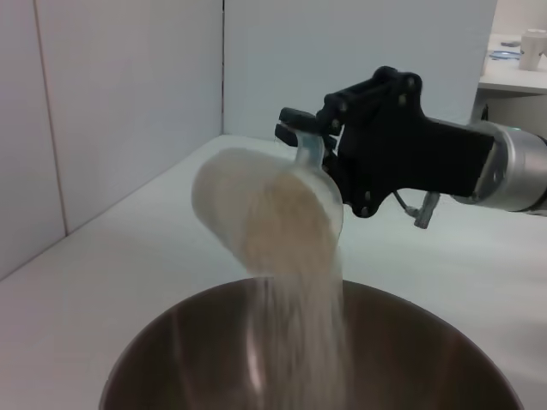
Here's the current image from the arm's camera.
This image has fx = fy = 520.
Point to a bowl, then give the depth in cm.
Answer:
(428,358), 34cm
Now determine: the surface at (92,279) or the surface at (398,352), which is farther from the camera?
Answer:
The surface at (92,279)
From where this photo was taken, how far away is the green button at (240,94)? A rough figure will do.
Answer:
I don't see the green button anywhere in the frame.
What is the distance between the camera and the surface at (28,306)? A rough figure will do.
Answer:
47cm
